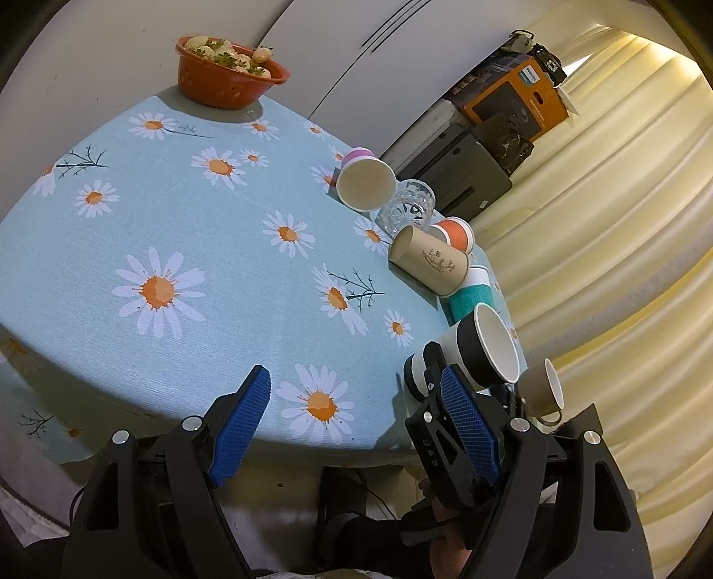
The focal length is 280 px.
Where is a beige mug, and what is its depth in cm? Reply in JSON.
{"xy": [436, 264], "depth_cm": 31.8}
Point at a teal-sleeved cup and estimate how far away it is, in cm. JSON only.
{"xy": [473, 292], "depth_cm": 33.8}
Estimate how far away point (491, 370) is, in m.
0.19
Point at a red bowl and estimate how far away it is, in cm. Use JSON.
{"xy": [209, 83], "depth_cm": 22.3}
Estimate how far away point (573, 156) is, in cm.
88.8
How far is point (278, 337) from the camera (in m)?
0.19
